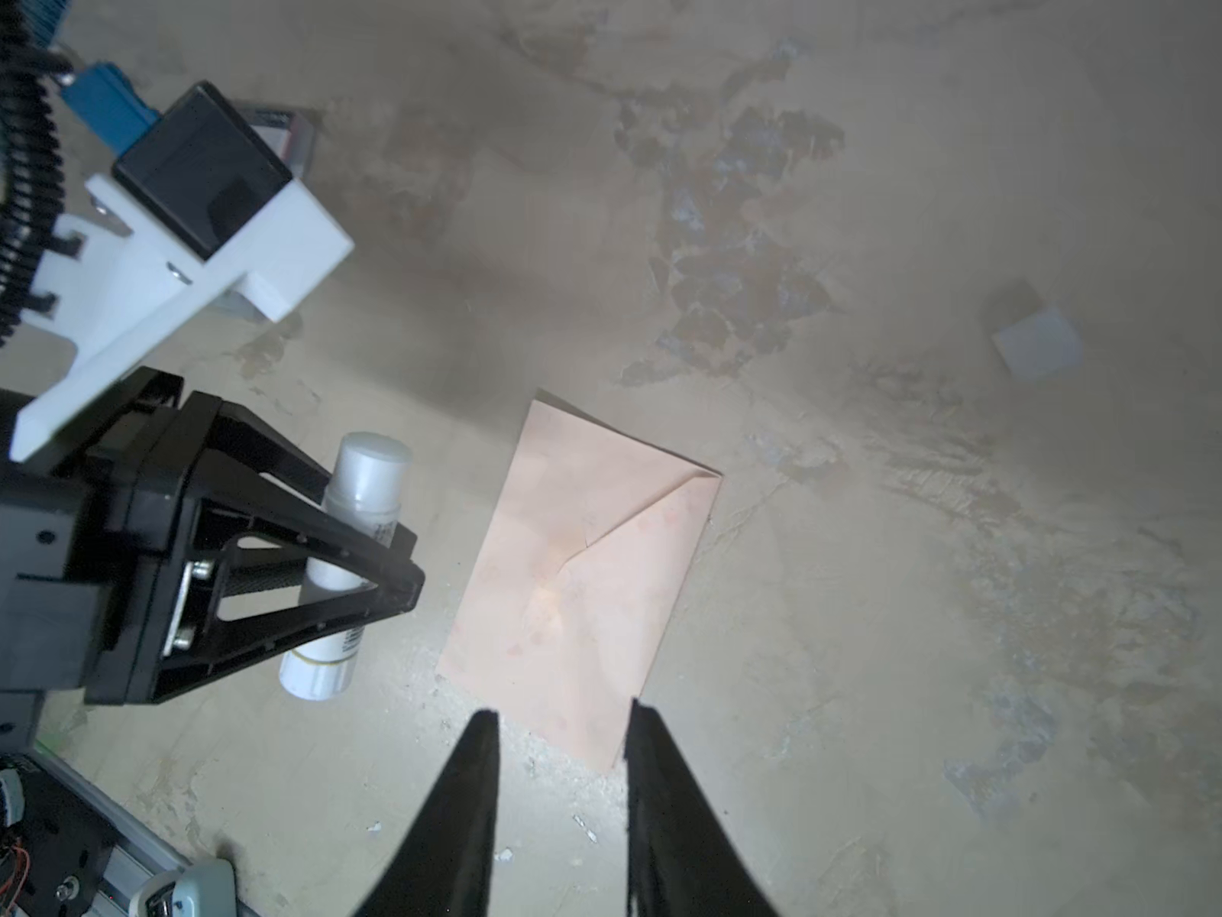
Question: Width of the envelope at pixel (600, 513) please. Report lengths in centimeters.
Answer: Looks like 11.1 centimeters.

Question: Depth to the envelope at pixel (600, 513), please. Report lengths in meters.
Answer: The depth is 0.288 meters.

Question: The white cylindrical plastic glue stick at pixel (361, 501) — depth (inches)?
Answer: 6.7 inches.

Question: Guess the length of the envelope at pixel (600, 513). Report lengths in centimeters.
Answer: 16.1 centimeters.

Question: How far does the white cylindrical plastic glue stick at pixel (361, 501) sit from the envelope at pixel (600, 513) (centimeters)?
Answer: Roughly 14.8 centimeters.

